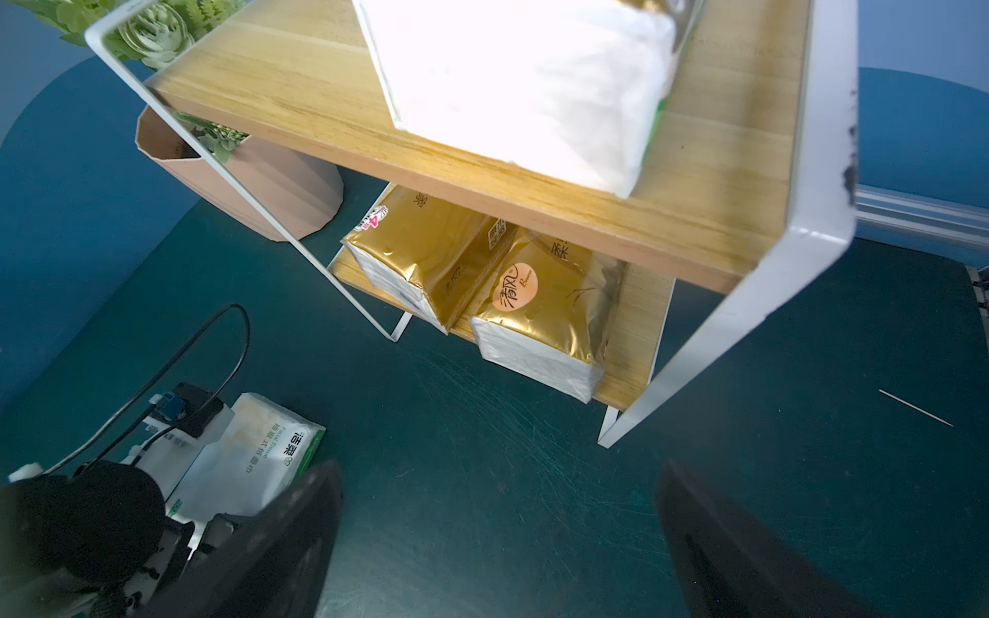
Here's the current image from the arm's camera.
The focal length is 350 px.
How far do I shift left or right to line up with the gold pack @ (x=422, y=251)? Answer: Estimate: 5.1 centimeters to the left.
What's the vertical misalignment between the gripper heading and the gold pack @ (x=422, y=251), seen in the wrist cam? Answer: Approximately 0.7 centimeters up.
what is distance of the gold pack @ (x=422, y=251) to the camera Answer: About 23.4 centimeters.
